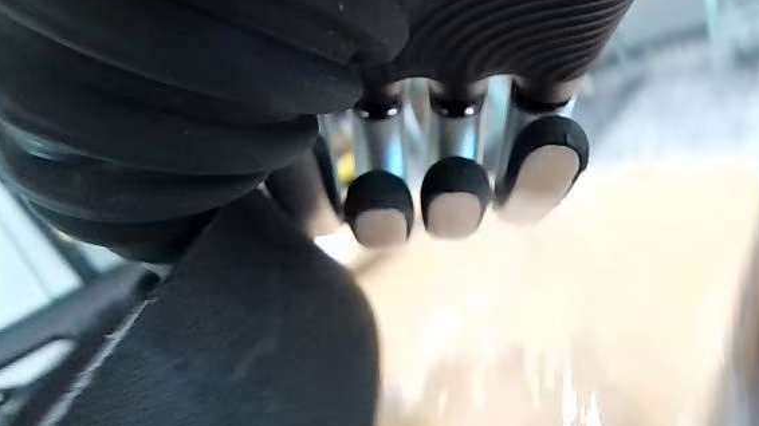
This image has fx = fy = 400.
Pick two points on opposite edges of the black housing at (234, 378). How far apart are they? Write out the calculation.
Physical size ≈ 6.1 cm
Opposite edges: (48, 378), (377, 378)
Apparent size = 377 - 48 = 329 px
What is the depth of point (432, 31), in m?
0.07
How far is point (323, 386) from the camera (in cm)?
8.5
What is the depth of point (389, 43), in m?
0.06
